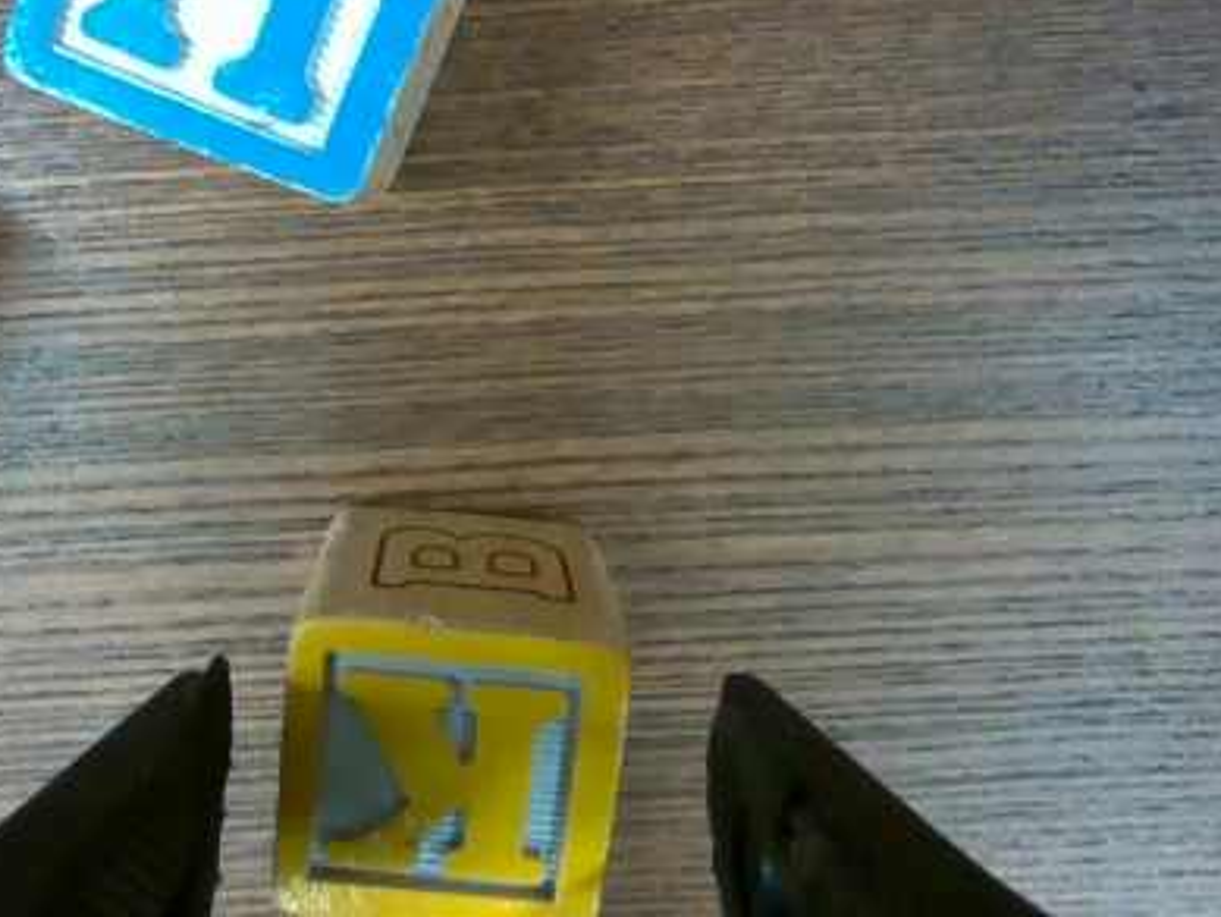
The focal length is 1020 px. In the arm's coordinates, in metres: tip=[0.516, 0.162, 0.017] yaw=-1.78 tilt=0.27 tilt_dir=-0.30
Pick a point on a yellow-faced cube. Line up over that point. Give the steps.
Yellow-faced cube: pixel (456, 676)
Going straight down, the gripper lands at: (468, 722)
Error right in the picture ≈ -0.001 m
Error up in the picture ≈ 0.008 m
Picture right, in the arm's axes = (cos(yaw), sin(yaw)) = (cos(-1.78), sin(-1.78)) = (-0.208, -0.978)
Picture up, in the arm's axes = (-sin(yaw), cos(yaw)) = (0.978, -0.208)
Move = error right × picture right + error up × picture up = -0.001 × (-0.208, -0.978) + 0.008 × (0.978, -0.208) = (0.008, -0.001) m
Target = tip + move = (0.516, 0.162) + (0.008, -0.001) = (0.524, 0.161) m
Distance to move = √(0.008² + (-0.001)²) = 0.008 m
Already lined up (within 0.02 m)? 0.008 < 0.02, so yes
